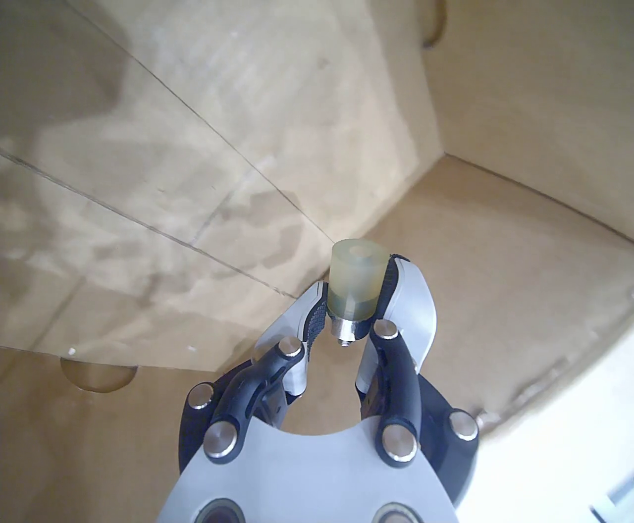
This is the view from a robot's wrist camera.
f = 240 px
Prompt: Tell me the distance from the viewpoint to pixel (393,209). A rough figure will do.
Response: Approx. 21 centimetres.

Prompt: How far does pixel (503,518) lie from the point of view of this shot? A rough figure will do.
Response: Approx. 12 centimetres.

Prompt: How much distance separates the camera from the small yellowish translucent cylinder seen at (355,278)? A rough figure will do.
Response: Approx. 10 centimetres.

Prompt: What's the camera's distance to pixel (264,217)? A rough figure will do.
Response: Approx. 16 centimetres.

